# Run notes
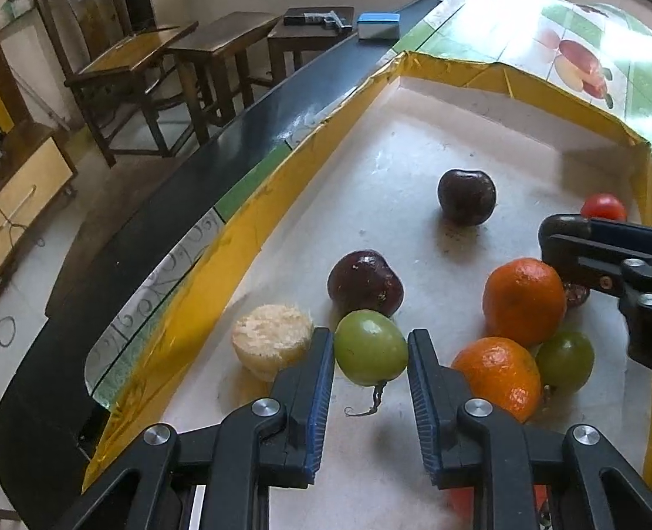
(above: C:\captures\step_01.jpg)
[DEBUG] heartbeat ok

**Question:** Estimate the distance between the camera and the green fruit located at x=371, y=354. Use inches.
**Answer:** 4.4 inches from the camera.

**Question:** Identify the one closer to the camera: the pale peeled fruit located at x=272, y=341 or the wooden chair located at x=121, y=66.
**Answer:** The closer one is the pale peeled fruit.

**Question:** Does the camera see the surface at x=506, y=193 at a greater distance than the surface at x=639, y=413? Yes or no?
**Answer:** Yes

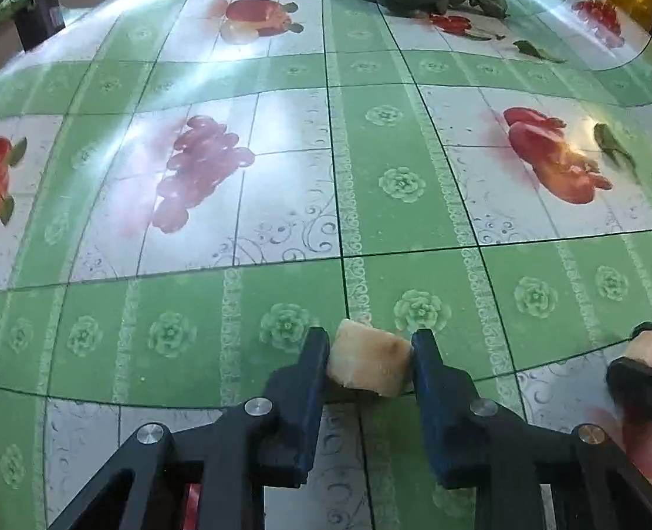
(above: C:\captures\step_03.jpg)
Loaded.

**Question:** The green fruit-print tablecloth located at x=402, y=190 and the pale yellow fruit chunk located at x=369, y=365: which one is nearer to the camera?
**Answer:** The nearer one is the pale yellow fruit chunk.

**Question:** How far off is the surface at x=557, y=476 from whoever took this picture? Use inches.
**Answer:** Roughly 2.3 inches from the viewpoint.

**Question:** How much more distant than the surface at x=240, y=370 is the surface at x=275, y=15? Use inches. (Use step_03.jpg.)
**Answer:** 6.3 inches behind.

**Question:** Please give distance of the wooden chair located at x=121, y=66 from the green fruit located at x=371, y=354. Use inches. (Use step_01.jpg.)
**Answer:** It comes to 52.5 inches.

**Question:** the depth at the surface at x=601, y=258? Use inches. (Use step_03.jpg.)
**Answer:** 5.7 inches from the camera.

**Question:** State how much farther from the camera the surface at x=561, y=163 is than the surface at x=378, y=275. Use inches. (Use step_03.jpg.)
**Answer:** By about 1.3 inches.

